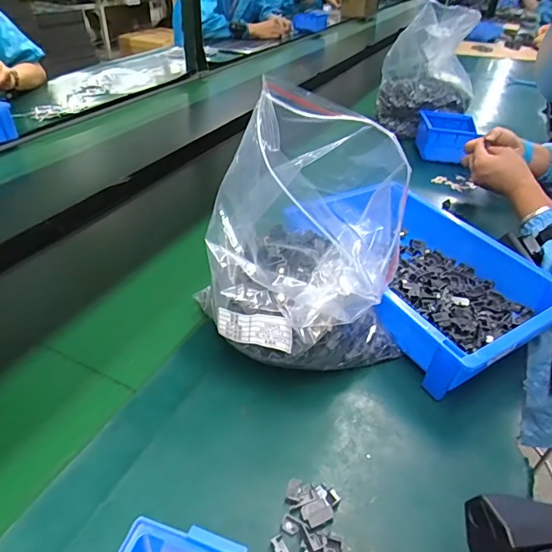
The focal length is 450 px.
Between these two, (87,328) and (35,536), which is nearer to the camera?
(35,536)

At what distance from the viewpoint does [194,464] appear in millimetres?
386

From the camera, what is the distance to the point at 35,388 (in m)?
0.441

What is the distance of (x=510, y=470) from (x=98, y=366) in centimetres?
40.8

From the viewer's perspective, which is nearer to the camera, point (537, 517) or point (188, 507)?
point (537, 517)

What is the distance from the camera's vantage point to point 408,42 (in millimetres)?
948

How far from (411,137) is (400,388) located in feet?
2.391

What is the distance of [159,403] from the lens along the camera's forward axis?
1.372 feet

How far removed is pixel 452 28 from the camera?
3.053 feet

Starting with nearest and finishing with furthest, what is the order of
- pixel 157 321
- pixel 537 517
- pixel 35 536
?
pixel 537 517, pixel 35 536, pixel 157 321

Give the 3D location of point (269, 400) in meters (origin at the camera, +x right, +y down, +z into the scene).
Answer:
(-0.007, 0.119, 0.427)

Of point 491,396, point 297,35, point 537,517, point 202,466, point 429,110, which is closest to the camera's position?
point 537,517

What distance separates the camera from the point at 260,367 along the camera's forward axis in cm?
45.2

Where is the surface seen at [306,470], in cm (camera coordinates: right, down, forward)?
(2.7, 17.0, 38.8)

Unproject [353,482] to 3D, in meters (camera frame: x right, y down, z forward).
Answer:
(0.066, 0.177, 0.383)

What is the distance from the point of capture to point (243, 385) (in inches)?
17.26

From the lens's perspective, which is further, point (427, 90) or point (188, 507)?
point (427, 90)

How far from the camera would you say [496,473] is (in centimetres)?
40.2

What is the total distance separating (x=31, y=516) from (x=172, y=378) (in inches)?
6.12

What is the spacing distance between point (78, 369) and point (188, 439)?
0.486ft

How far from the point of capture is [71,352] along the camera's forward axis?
1.557 feet

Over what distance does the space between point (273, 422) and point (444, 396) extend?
0.583ft

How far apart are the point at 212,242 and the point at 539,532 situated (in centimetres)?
30.4
